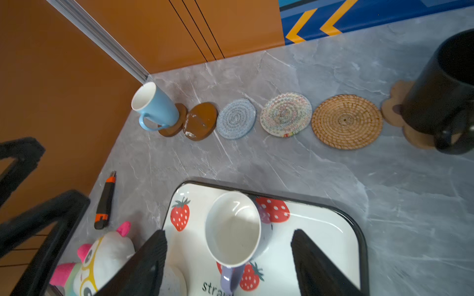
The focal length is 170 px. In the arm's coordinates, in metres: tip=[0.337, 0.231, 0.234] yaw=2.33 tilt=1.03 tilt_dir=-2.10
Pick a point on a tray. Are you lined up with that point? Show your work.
Tray: at (328, 217)
Spot straight below the gripper: (287, 239)
Offset right in the picture: about 0.065 m
Offset up in the picture: about 0.025 m
Picture right, in the arm's axes = (cos(yaw), sin(yaw)) = (cos(2.33), sin(2.33)) = (-0.688, 0.725)
Picture up, in the arm's axes = (-sin(yaw), cos(yaw)) = (-0.725, -0.688)
Move = offset right * picture right + offset up * picture up = 0.065 * (-0.688, 0.725) + 0.025 * (-0.725, -0.688) = (-0.063, 0.030) m
New position = tip + move = (0.337, 0.231) + (-0.063, 0.030) = (0.274, 0.261) m
Distance to move = sqrt((-0.063)^2 + 0.030^2) = 0.070 m
Lined up (within 0.02 m)? 0.070 >= 0.02, so no
